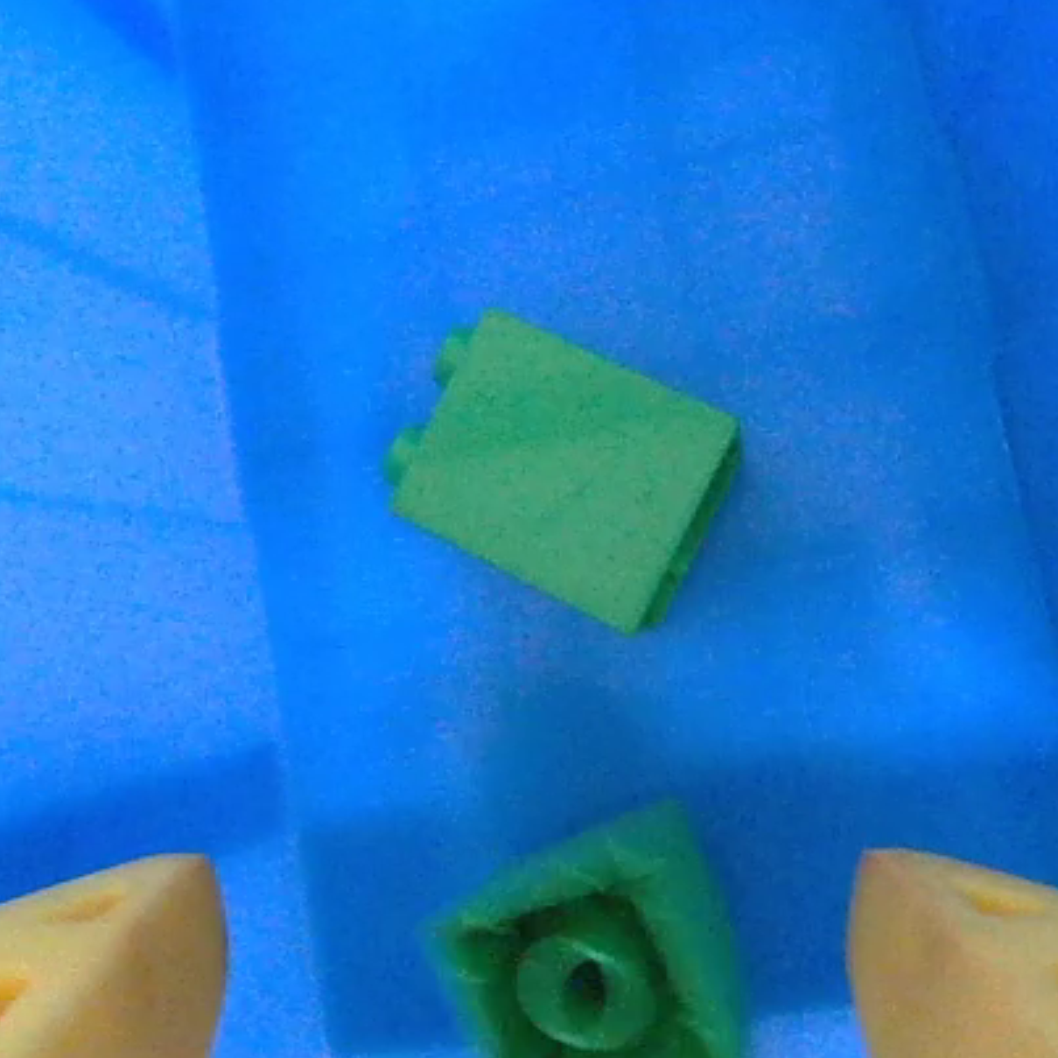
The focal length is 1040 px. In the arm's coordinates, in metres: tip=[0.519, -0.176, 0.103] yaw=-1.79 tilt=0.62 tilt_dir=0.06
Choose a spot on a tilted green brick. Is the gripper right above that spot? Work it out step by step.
Tilted green brick: pixel (563, 471)
Where the gripper would land: (617, 806)
Offset right in the image ≈ -0.003 m
Offset up in the image ≈ 0.046 m
Image right, in the arm's axes = (cos(yaw), sin(yaw)) = (cos(-1.79), sin(-1.79)) = (-0.217, -0.976)
Image up, in the arm's axes = (-sin(yaw), cos(yaw)) = (0.976, -0.217)
Move = offset right * image right + offset up * image up = -0.003 * (-0.217, -0.976) + 0.046 * (0.976, -0.217) = (0.046, -0.007) m
Goal = tip + move = (0.519, -0.176) + (0.046, -0.007) = (0.565, -0.183) m
Length of the move = sqrt(0.046^2 + (-0.007)^2) = 0.047 m
Lined up (within 0.02 m)? 0.047 >= 0.02, so no
